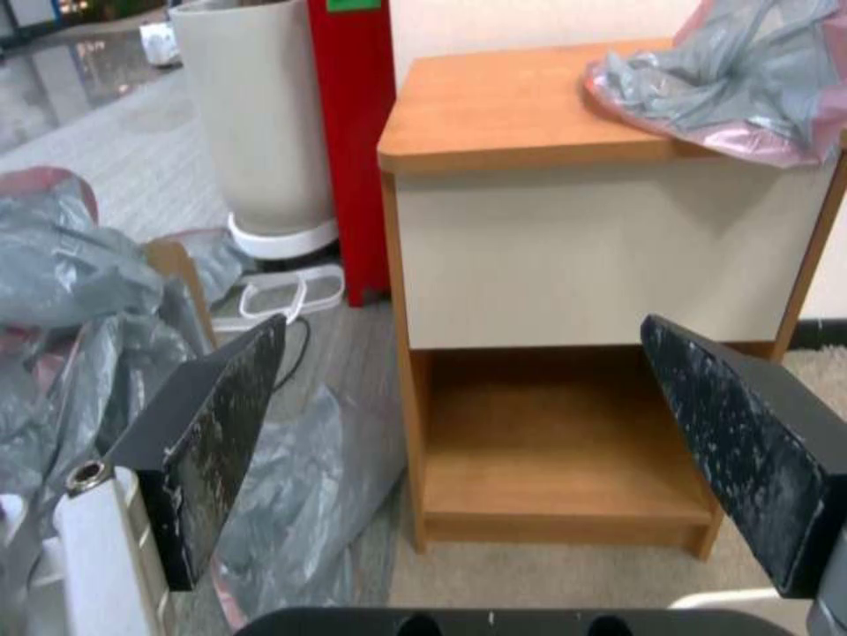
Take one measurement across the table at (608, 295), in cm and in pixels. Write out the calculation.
Physical size ≈ 38.0 cm
Edge pixels: (392, 290), (803, 301)
Size in the image = √((803 − 392)² + (301 − 290)²) = 411 px
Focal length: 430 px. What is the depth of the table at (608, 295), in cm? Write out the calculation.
Depth = focal length × physical size / size in the image = 430 × 38.0 / 411 = 39.8 cm
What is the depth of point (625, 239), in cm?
38.1
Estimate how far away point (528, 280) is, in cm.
40.9
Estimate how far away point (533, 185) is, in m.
0.364
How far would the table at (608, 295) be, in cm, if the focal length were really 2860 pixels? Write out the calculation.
Depth = focal length × physical size / size in the image = 2860 × 38.0 / 411 = 264.4 cm
